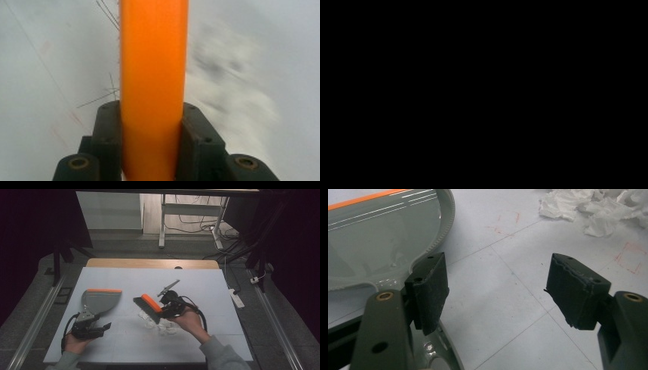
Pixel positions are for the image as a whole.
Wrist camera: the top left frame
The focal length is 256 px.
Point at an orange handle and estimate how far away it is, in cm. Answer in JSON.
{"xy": [151, 55], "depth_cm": 8.3}
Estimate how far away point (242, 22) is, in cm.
22.2
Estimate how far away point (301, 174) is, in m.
0.188
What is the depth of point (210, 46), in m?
0.222
